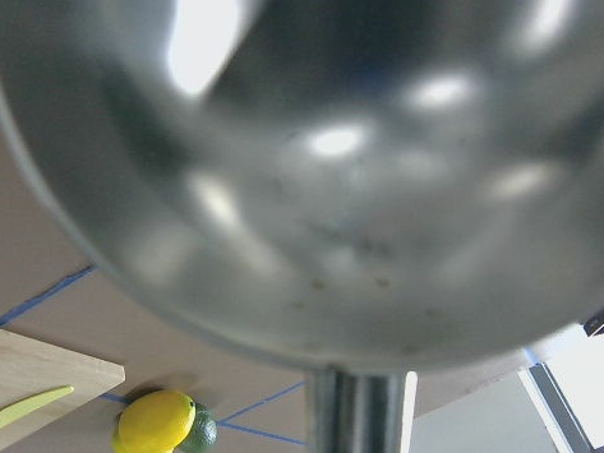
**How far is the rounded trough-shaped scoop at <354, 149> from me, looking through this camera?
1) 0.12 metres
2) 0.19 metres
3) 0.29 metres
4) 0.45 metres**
1

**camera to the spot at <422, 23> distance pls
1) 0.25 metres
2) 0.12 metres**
2

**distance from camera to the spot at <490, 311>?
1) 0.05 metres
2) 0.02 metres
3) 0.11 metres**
3

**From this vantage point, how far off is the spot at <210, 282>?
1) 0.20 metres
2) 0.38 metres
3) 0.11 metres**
3

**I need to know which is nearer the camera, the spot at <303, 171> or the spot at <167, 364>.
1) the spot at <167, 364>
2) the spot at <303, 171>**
2

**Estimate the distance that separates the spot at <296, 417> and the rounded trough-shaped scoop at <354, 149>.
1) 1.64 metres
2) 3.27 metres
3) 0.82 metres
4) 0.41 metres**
3

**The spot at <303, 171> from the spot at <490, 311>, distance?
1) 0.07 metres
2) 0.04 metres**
2

